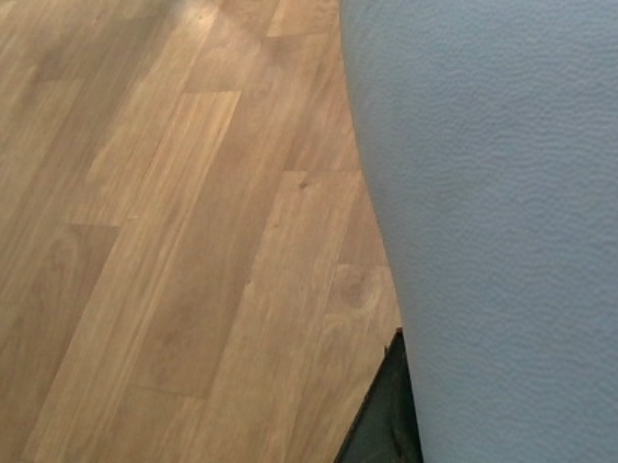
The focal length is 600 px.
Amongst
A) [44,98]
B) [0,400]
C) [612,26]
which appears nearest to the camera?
[612,26]

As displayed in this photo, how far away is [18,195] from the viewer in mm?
1075

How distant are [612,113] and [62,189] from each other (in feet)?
3.516

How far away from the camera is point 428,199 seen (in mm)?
68

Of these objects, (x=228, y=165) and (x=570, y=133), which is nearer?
(x=570, y=133)

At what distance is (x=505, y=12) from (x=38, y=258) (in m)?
1.018

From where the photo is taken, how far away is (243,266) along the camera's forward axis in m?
0.797

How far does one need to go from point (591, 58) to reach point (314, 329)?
0.659m

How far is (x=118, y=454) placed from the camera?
743 mm

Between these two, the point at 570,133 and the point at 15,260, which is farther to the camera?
the point at 15,260

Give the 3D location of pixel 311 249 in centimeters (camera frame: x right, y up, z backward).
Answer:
(0.4, -2.3, -76.2)

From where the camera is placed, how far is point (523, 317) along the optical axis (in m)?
0.062

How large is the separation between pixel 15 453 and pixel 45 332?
164 mm

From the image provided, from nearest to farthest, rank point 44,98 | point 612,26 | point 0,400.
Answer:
1. point 612,26
2. point 0,400
3. point 44,98

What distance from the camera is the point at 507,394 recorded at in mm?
64

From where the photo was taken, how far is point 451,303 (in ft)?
0.222

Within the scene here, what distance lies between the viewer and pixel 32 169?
1.095 m

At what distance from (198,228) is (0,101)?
64.1 cm

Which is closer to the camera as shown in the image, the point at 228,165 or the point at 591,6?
the point at 591,6

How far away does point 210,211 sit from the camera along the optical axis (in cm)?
87.2

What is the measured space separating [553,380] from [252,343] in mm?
689

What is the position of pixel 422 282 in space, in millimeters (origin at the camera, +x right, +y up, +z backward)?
(14, -6, -71)

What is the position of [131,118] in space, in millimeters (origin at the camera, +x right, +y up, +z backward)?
(-297, 191, -1050)
